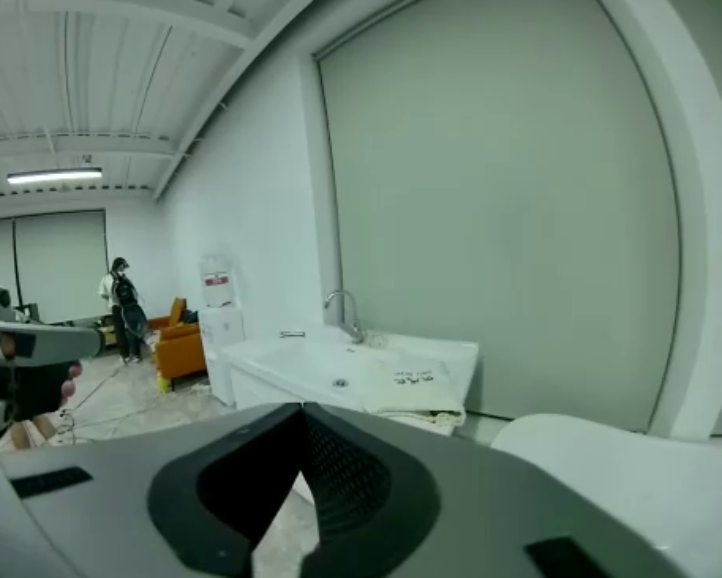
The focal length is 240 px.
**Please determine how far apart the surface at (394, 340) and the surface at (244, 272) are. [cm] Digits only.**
135

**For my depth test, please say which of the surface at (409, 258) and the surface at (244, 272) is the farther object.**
surface at (244, 272)

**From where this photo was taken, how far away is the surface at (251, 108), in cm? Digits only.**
145

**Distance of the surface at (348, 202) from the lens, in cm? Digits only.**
132

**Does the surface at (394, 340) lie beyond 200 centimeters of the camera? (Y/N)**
N

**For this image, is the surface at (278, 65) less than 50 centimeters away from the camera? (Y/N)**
N

